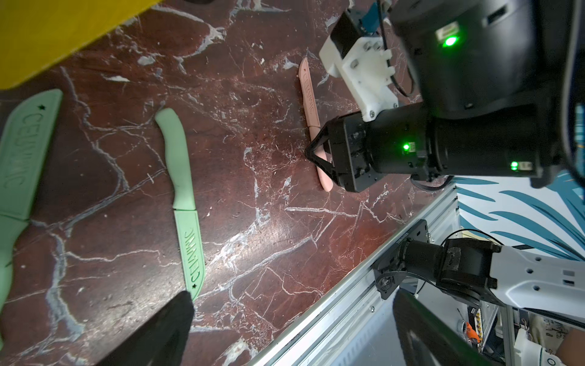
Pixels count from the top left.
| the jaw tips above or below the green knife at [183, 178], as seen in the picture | below |
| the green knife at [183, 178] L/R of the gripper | left |
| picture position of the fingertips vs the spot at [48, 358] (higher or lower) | higher |
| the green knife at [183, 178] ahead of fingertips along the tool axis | 108 mm |
